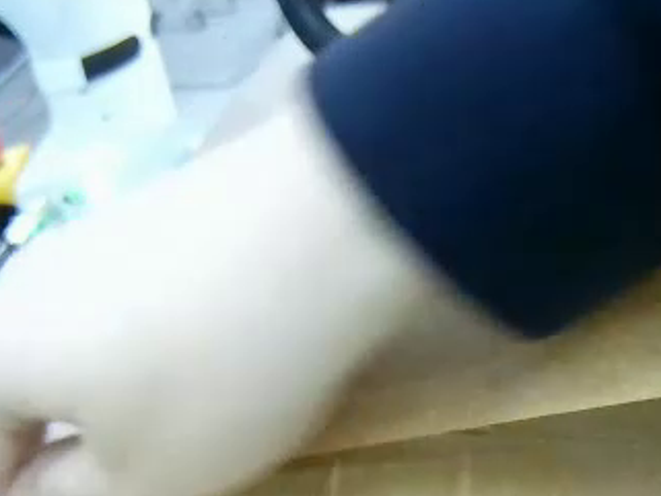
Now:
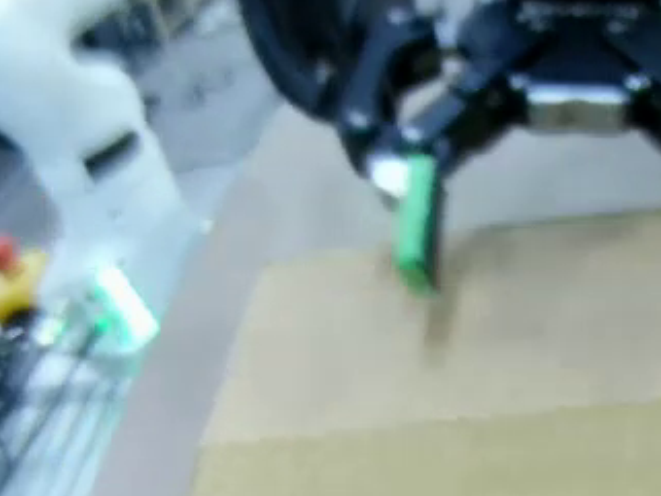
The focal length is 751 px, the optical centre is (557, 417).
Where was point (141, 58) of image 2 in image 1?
out of view
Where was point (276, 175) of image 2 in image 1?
[276, 101]
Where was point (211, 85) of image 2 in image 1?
[214, 9]
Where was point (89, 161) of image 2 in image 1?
[87, 61]
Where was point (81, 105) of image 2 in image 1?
[87, 3]
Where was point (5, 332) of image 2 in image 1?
out of view
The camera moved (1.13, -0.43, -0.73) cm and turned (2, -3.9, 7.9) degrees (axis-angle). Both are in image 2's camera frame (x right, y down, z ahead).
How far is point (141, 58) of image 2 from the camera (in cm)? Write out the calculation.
Same point in image 1: out of view, so can't triangulate
Depth by eye ≈ 300.0 cm
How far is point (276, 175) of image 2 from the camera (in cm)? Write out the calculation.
Same point in image 1: (276, 101)
Lens distortion: too large to triangulate
Depth by eye ≈ 53.6 cm
